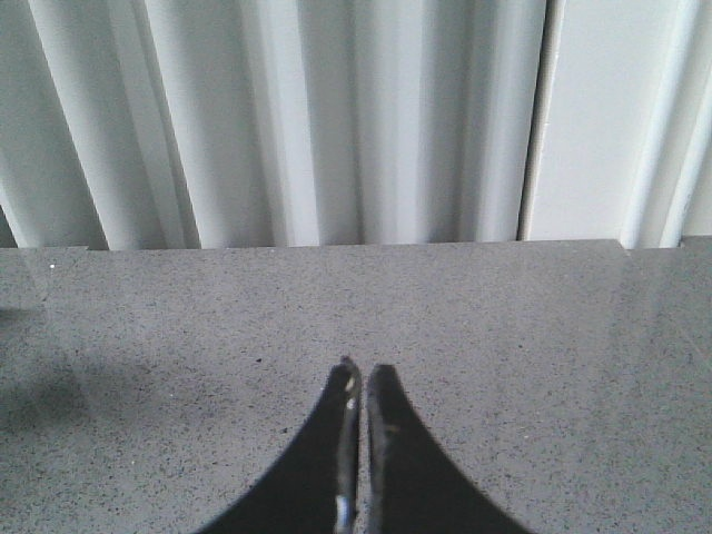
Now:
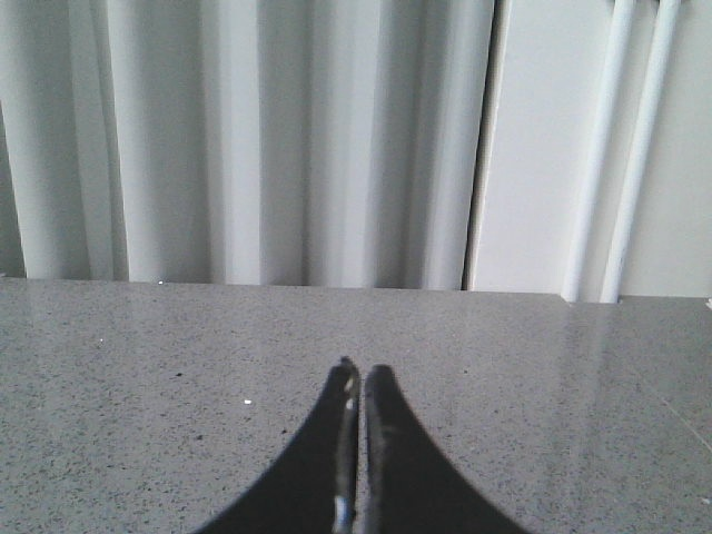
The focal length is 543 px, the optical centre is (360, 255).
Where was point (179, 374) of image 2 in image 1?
[259, 359]
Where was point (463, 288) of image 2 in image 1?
[519, 234]
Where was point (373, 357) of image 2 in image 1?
[430, 332]
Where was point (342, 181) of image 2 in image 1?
[392, 143]
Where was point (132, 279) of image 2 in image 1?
[203, 244]
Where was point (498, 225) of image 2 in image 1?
[556, 177]
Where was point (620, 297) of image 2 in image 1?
[681, 239]
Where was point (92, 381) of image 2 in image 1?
[186, 370]
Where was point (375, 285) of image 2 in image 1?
[430, 238]
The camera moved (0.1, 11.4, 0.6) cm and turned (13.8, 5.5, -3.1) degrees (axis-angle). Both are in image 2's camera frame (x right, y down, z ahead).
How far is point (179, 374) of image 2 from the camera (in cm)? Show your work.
In image 1: (259, 359)
Lens distortion: small
Without the rotation = (259, 359) rotated by (-13.8, -5.5, 3.1) degrees = (183, 501)
Shift in y = 501 - 374 = 127 px
Pixels from centre = 501 - 255 = 246 px
Depth = (focal length * move down - pixels from centre * move ahead) / shift = (543 * 11.4 - 246 * 0.6) / 127 = (6190.2 - 147.6) / 127 = 6042.6 / 127 = 47.6 cm
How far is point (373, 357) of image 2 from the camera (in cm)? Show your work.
In image 1: (430, 332)
Lens distortion: small
Without the rotation = (430, 332) rotated by (-13.8, -5.5, 3.1) degrees = (372, 474)
Shift in y = 474 - 357 = 117 px
Pixels from centre = 474 - 255 = 219 px
Depth = (focal length * move down - pixels from centre * move ahead) / shift = (543 * 11.4 - 219 * 0.6) / 117 = (6190.2 - 131.4) / 117 = 6058.8 / 117 = 51.8 cm
